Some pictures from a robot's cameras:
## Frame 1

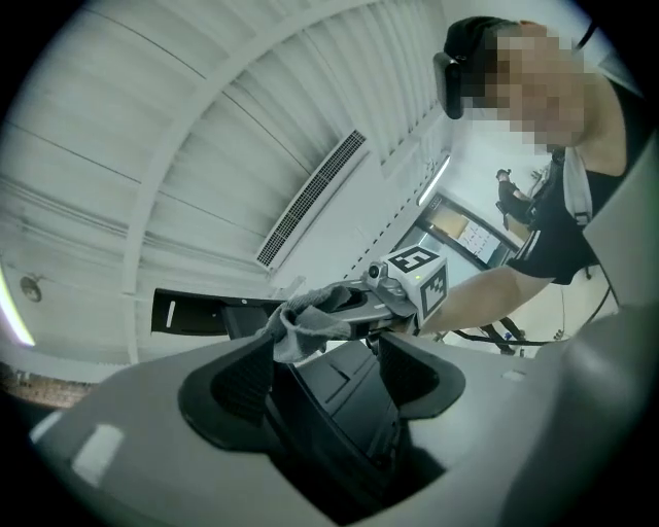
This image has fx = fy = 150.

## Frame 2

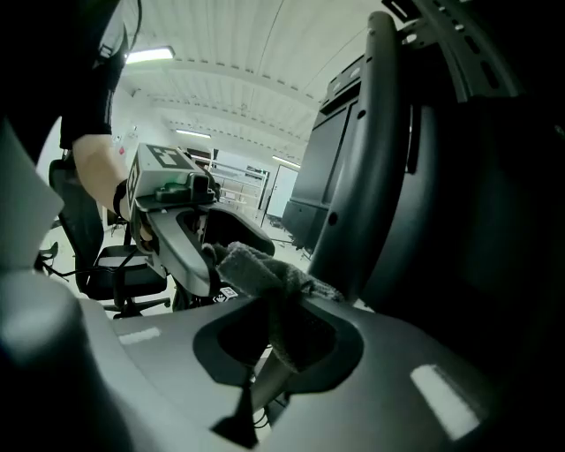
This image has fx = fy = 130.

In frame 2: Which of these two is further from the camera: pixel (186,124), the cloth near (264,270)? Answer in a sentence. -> Of pixel (186,124) and the cloth near (264,270), the one sitting further away is pixel (186,124).
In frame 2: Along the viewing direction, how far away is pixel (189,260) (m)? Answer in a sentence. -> From the lens, pixel (189,260) is about 0.08 m away.
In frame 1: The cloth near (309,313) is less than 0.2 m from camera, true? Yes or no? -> yes
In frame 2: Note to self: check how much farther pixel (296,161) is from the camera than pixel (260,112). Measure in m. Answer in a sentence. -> Along the optical axis, pixel (296,161) is offset behind pixel (260,112) by 2.21 m.
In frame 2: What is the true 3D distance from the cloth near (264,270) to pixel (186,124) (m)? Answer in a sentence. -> The 3D distance between the cloth near (264,270) and pixel (186,124) comes to 6.04 m.
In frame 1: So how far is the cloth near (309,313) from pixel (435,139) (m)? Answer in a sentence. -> The Euclidean distance from the cloth near (309,313) to pixel (435,139) measures 3.68 m.
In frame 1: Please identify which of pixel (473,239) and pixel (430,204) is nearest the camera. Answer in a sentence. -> Of the two, pixel (473,239) and pixel (430,204), the one nearest the camera is pixel (473,239).
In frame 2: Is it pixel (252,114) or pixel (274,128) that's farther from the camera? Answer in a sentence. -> For pixel (252,114) versus pixel (274,128), the deeper object is pixel (274,128).
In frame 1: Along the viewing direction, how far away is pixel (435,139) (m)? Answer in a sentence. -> The photo places pixel (435,139) at a depth of 2.15 m.
